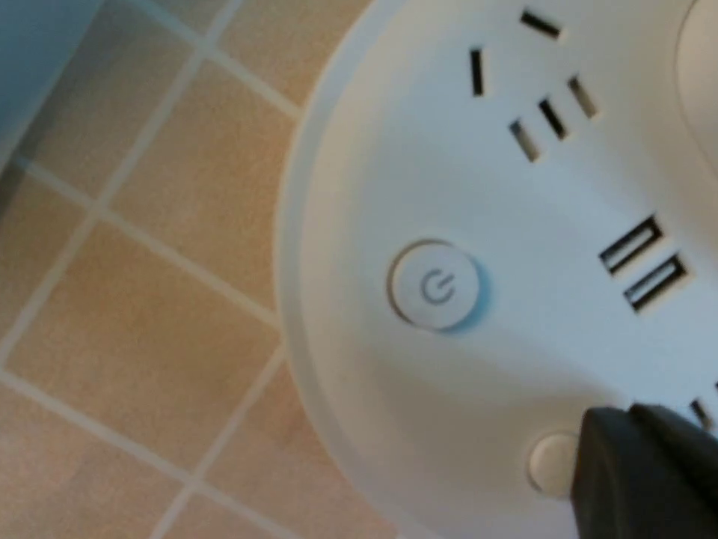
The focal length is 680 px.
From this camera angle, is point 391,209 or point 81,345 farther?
point 81,345

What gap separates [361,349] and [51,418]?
7.0 cm

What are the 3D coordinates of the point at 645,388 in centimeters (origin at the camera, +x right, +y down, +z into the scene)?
(5.4, 2.2, 12.7)

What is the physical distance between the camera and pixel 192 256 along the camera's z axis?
14.3 cm

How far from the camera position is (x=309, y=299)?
0.392 ft

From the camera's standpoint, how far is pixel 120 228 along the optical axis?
0.141 m

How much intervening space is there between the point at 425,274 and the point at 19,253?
0.270ft

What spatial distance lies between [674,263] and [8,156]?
0.129 metres

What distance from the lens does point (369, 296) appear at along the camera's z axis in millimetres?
119

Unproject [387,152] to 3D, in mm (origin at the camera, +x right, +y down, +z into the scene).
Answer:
(5, -20, 117)

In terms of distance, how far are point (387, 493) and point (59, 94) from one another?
0.100 m

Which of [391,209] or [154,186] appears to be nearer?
[391,209]

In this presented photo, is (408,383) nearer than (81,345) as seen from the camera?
Yes

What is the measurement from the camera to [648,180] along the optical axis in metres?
0.122

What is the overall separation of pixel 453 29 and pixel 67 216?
0.084m

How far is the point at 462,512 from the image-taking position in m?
0.127

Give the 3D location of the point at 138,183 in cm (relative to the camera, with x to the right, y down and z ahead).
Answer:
(-4.5, -1.8, 14.0)

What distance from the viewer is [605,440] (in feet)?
0.316

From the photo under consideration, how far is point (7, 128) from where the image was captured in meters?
0.135

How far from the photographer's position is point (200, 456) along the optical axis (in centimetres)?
14.8

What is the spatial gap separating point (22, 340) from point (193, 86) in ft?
0.204
